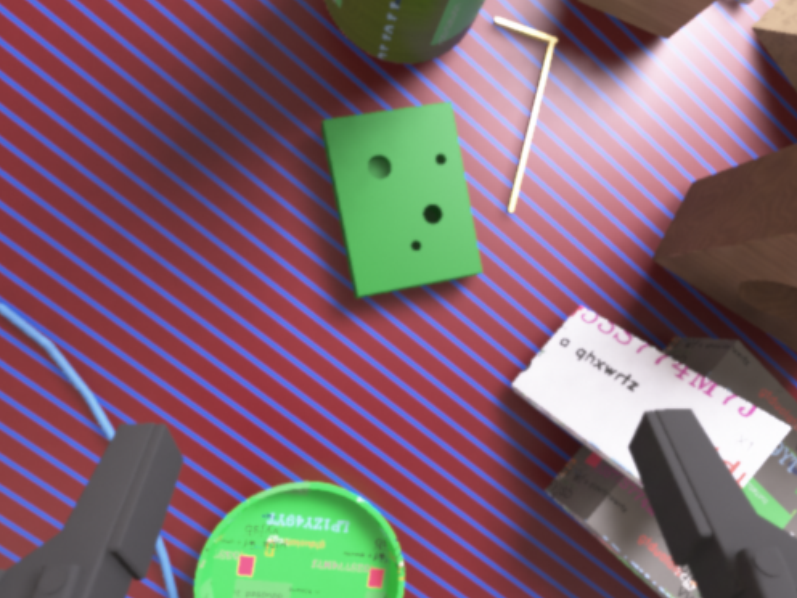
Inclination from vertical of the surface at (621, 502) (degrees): 90
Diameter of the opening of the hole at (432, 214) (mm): 8
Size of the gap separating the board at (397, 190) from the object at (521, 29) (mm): 19
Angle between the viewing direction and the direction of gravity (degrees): 9
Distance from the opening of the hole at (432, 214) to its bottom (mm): 10
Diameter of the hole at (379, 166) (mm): 9
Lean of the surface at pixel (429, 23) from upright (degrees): 0
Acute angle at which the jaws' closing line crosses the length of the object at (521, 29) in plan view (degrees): 74
